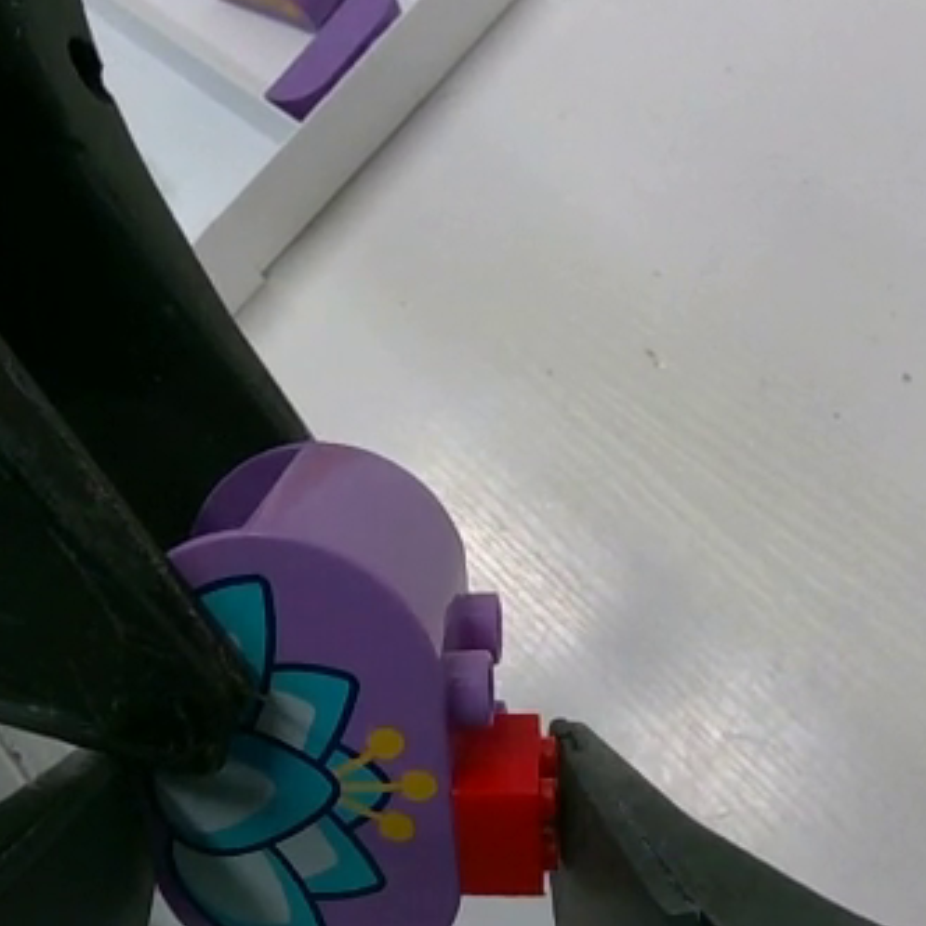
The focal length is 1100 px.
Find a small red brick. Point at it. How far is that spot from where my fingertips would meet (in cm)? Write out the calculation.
Where the fingertips would meet: pixel (352, 746), depth: about 14.9 cm
Small red brick: pixel (503, 804), depth: about 12.3 cm
Ahead = object depth - fingertip depth = 12.3 - 14.9 = -2.6 cm
Right of the fingertips: about 1.8 cm
Down from the fingertips: about 0.3 cm
Straight-line distance = sqrt(ahead^2 + right^2 + down^2) = sqrt((-2.6)^2 + 1.8^2 + 0.3^2) = 3.2 cm
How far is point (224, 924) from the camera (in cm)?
13.9
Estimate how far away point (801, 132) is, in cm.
36.3
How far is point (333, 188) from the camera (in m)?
0.417
